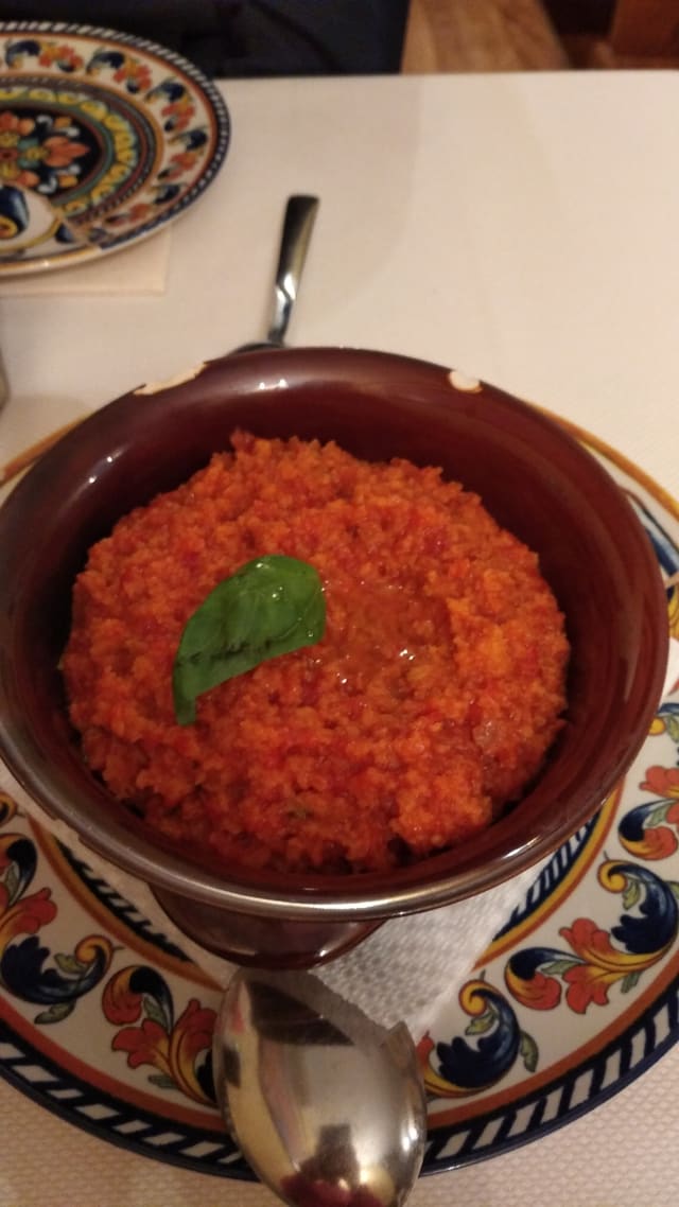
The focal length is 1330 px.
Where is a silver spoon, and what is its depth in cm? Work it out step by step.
Location: (288, 268)
Endpoints: (268, 347), (307, 197)
Apparent size = √((307 - 268)² + (347 - 197)²) = 155 px
Real size ≈ 5.9 cm
Distance = focal length · real size / apparent size = 1330 · 5.9 / 155 = 50.6 cm
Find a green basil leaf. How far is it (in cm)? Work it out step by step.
Location: (246, 626)
Endpoints: (173, 689), (314, 570)
Apparent size = √((314 - 173)² + (689 - 570)²) = 185 px
Real size ≈ 4.4 cm
Distance = focal length · real size / apparent size = 1330 · 4.4 / 185 = 31.6 cm
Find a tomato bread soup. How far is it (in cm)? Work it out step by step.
Location: (335, 700)
Endpoints: (67, 653), (563, 675)
Apparent size = √((563 - 67)² + (675 - 653)²) = 496 px
Real size ≈ 12.3 cm
Distance = focal length · real size / apparent size = 1330 · 12.3 / 496 = 33.0 cm
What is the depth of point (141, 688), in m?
0.325
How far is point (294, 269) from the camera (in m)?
0.501
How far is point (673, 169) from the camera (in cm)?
55.8
